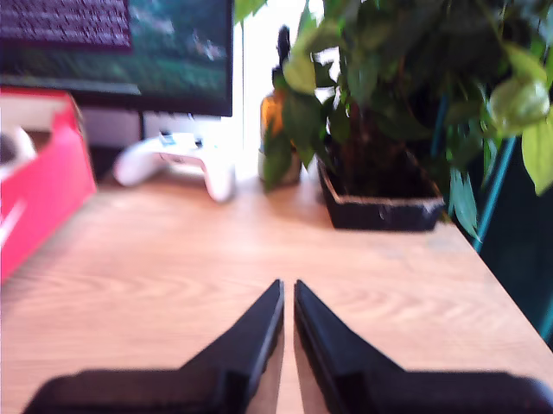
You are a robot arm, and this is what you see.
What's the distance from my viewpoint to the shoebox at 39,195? 36.9cm or so.
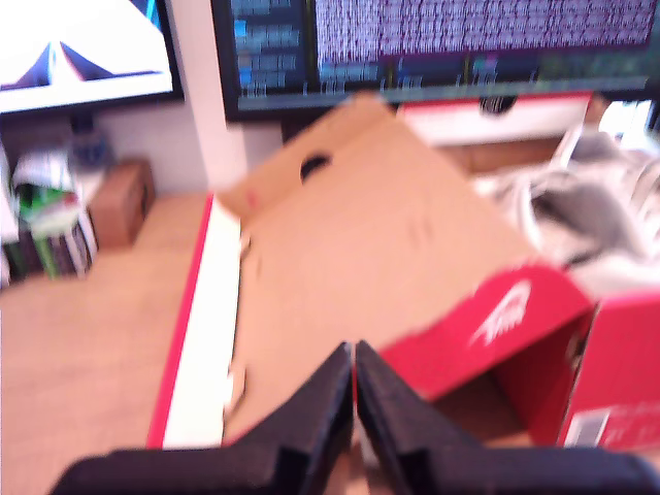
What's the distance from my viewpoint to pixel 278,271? 35.6cm or so.
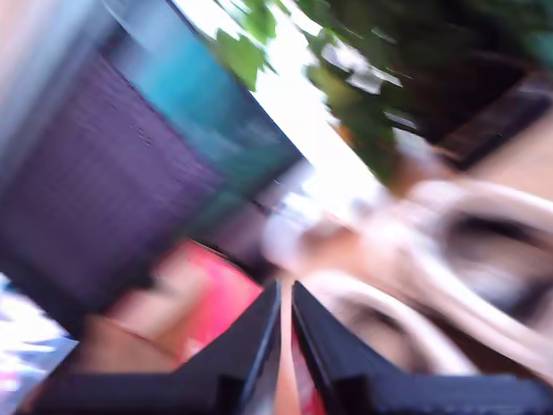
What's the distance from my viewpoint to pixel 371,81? 42.5cm or so.
